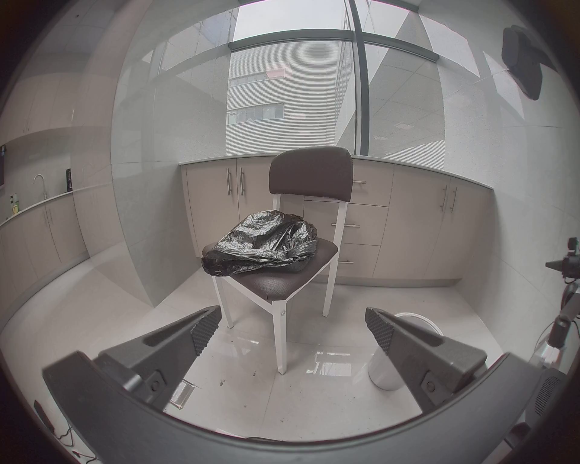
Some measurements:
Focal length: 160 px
Which lies at a shorter distance from the camera: the spot at pixel column 181, row 155 or the spot at pixel column 302, row 98? The spot at pixel column 181, row 155.
which is nearer, the spot at pixel column 265, row 142 or the spot at pixel column 285, row 248 The spot at pixel column 285, row 248.
What's the depth of the spot at pixel column 251, row 98 in this frame? (in mm) 1052 millimetres.
What is the true 3D distance from the spot at pixel column 285, row 248 to the spot at pixel column 181, row 155? (in mm) 913 millimetres.
Please report the distance between the lens and the spot at pixel column 257, row 149. (in mm) 1207 millimetres.
Guess how far the spot at pixel column 240, row 140 is from the lens. (in mm) 1204 millimetres.
How much is the distance from the spot at pixel column 251, row 98 to the spot at pixel column 265, row 142? (in mm) 421 millimetres.
